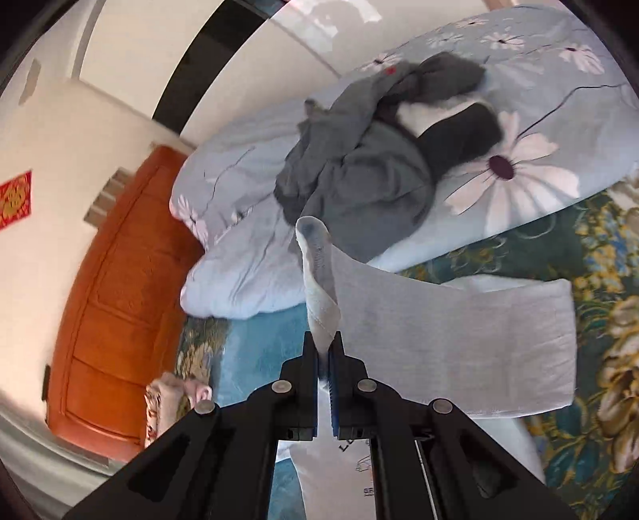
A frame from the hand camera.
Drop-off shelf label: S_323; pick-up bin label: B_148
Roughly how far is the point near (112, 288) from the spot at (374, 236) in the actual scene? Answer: Approximately 1141 mm
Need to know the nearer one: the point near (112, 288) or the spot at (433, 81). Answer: The spot at (433, 81)
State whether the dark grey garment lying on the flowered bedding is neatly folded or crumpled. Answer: The dark grey garment is crumpled.
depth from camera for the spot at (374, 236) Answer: Approximately 315 mm
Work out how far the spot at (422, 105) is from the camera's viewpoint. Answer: Approximately 272 mm
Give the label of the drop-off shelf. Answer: The drop-off shelf label is S_323.
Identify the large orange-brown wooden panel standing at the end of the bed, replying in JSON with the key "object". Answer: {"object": "headboard"}
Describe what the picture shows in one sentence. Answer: A black gripper holds a piece of white cloth over a bed with floral bedding, where a crumpled dark grey garment lies on a light blue-grey quilt near an orange-brown wooden headboard.
